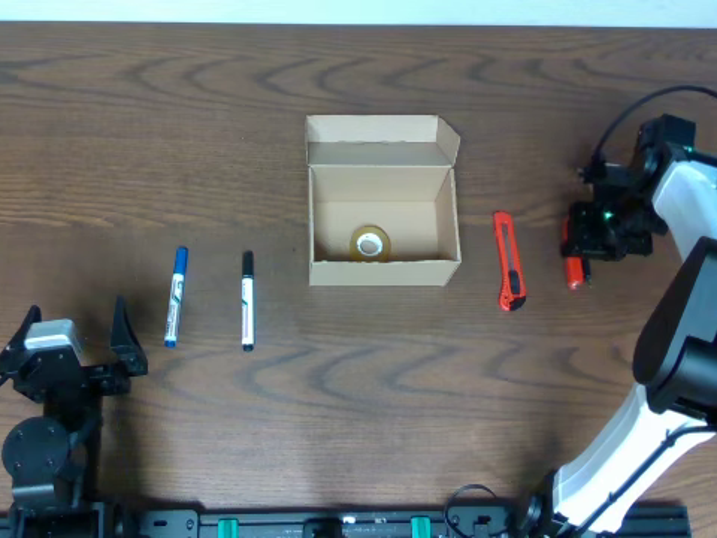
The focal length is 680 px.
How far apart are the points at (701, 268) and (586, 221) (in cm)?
36.0
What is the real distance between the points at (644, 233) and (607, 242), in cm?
5.5
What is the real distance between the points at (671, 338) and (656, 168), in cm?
25.0
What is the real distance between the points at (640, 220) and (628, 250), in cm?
9.7
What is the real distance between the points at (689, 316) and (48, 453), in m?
0.525
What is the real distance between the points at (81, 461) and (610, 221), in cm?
63.9
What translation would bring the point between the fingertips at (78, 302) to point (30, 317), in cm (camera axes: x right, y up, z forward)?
-4.4, -1.5, -2.2
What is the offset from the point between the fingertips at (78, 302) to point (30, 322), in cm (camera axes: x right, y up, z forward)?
-4.3, -2.0, -2.3
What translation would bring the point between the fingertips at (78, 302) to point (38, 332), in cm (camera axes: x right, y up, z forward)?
-4.3, -3.2, -0.5
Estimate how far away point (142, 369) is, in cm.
73.5
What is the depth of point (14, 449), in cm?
58.0
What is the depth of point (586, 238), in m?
0.850
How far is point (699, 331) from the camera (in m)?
0.511
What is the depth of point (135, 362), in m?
0.713
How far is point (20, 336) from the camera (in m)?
0.708
